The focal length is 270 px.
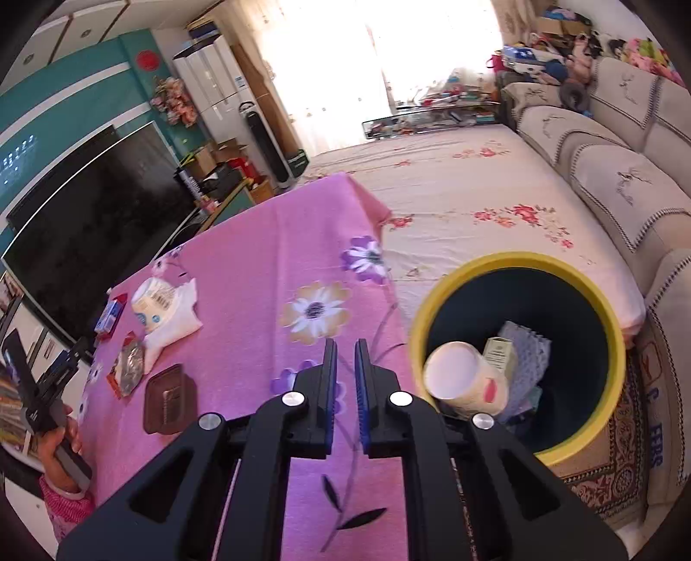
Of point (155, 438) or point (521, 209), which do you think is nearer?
point (155, 438)

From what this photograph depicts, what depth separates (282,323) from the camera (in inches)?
10.06

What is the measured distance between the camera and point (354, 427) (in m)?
0.166

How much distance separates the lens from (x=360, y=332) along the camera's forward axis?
0.219 metres

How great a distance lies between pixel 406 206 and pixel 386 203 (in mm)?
128

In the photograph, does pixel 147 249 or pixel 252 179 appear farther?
pixel 252 179

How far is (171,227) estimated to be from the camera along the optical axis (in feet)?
5.433

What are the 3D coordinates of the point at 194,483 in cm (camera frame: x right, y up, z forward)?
(-3.3, -4.5, 3.9)

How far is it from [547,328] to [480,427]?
0.987 ft

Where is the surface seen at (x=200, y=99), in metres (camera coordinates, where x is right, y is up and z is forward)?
(-1.320, 1.687, 1.753)

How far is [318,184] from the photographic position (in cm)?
39.6

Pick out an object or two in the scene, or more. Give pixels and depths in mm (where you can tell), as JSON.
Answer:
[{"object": "paper cup", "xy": [462, 380], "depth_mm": 199}, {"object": "yellow-rimmed trash bin", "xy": [514, 263], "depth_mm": 263}, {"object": "sofa", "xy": [626, 173]}]

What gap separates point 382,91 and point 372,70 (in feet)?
0.805

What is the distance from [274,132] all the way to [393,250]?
202.8 cm

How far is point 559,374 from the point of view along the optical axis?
0.235 meters

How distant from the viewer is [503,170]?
122.0 centimetres

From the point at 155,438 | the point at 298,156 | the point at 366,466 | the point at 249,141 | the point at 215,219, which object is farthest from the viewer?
the point at 298,156

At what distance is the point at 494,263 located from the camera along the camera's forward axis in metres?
0.270
